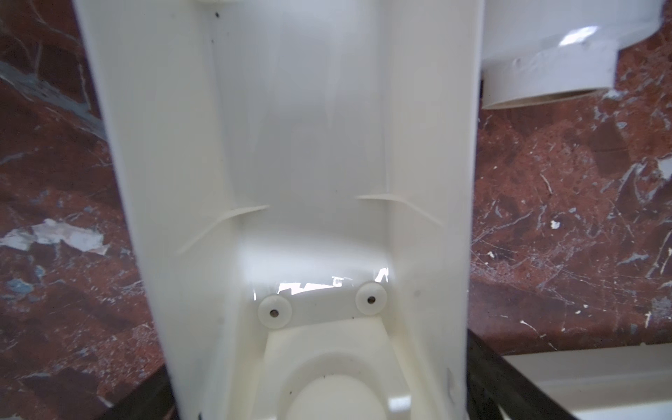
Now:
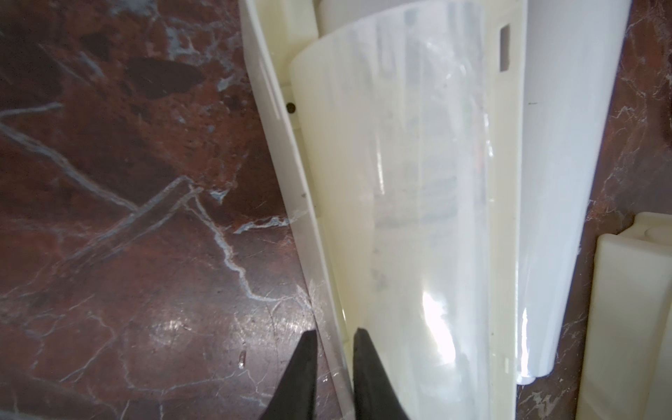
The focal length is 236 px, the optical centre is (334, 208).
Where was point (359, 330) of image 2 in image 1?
moved
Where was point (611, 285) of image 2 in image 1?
out of view
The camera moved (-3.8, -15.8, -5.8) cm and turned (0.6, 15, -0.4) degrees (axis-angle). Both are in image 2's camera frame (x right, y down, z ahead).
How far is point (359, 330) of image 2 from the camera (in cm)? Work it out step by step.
In image 1: it moved, so can't triangulate
Depth by eye ≈ 9.2 cm
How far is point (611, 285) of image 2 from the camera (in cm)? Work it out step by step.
In image 1: out of view, so can't triangulate
Depth by eye ≈ 25.3 cm
